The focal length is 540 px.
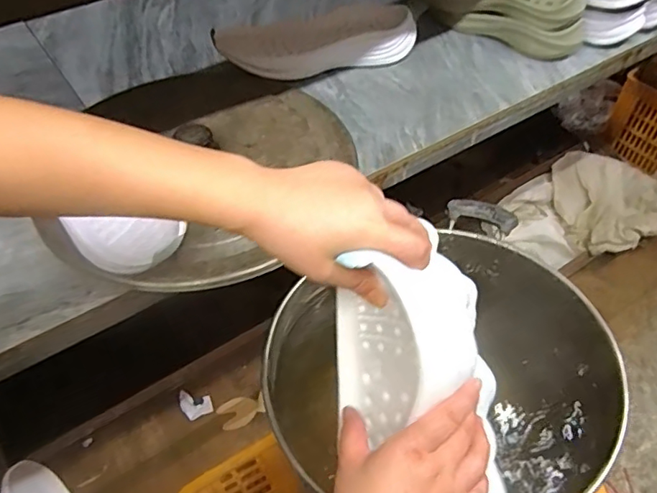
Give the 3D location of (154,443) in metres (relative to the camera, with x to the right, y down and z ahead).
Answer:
(-0.464, 0.529, 1.409)

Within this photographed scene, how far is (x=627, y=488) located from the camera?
131.6 cm

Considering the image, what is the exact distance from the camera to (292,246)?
347 millimetres

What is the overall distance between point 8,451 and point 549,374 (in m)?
1.503

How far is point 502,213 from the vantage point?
0.728 meters

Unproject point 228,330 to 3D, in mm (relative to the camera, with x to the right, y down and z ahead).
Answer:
(-314, 264, 1672)

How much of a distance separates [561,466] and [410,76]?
0.580 meters

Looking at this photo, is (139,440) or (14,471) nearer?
(14,471)

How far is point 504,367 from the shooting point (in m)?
0.716

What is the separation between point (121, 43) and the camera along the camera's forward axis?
0.910 metres

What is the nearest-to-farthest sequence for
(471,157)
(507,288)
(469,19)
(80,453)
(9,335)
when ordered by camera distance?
1. (9,335)
2. (507,288)
3. (469,19)
4. (80,453)
5. (471,157)

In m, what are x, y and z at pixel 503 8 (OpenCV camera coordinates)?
(0.272, -0.367, 0.854)

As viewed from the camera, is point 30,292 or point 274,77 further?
point 274,77

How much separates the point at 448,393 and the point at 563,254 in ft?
5.056

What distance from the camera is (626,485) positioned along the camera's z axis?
131.8 cm

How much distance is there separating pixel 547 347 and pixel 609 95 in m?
1.669

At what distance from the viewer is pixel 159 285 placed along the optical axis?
56.2 centimetres

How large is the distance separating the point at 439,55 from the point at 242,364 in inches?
39.79

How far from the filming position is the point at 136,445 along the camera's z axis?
1402 millimetres

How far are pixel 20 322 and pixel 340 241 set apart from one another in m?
0.376

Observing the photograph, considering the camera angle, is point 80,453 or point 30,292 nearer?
point 30,292

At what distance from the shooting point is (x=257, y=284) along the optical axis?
1635 millimetres

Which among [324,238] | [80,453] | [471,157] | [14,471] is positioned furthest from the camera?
[471,157]
